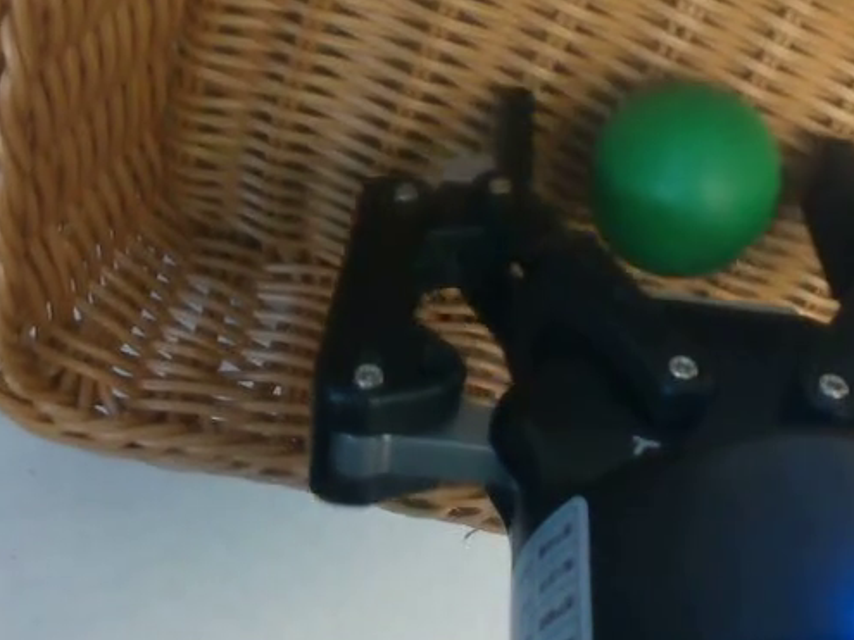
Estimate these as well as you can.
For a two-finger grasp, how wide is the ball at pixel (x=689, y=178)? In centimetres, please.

I'd say 4.2cm.

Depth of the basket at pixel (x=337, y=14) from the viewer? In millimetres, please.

I'd estimate 233mm.

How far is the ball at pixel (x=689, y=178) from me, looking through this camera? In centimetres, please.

Roughly 22.5cm.

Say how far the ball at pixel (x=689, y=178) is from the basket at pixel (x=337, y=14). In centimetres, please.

It's about 8.6cm.

